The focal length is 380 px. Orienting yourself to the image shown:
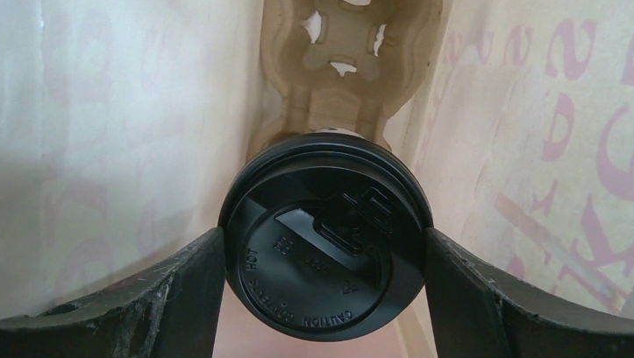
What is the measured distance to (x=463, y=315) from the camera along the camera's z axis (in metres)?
0.099

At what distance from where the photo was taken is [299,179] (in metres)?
0.129

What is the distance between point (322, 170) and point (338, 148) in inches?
0.43

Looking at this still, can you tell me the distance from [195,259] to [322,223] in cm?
4.3

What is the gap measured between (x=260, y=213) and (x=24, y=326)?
84 millimetres

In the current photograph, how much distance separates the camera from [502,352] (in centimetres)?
7.5

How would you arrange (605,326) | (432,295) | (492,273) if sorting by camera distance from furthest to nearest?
(432,295), (492,273), (605,326)

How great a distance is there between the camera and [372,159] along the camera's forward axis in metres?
0.133

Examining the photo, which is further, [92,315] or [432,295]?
[432,295]

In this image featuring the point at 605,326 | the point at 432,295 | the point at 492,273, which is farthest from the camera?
the point at 432,295

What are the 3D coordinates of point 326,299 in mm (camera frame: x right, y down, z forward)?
(4, 44, 138)

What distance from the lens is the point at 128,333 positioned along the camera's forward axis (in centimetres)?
7.3

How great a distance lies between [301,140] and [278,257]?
42mm

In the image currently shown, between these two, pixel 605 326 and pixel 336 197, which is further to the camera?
pixel 336 197

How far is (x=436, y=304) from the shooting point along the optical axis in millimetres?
123

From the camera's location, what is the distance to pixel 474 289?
0.298 feet

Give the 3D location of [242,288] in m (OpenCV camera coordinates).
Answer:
(-0.027, 0.039, 0.137)

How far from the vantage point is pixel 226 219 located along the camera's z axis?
0.453ft

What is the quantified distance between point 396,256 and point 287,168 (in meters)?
0.049

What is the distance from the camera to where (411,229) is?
0.130 m

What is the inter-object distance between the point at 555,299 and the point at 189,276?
0.295ft

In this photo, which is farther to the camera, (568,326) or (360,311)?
(360,311)

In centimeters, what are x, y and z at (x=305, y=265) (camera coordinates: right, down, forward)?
(-0.4, 3.1, 13.5)
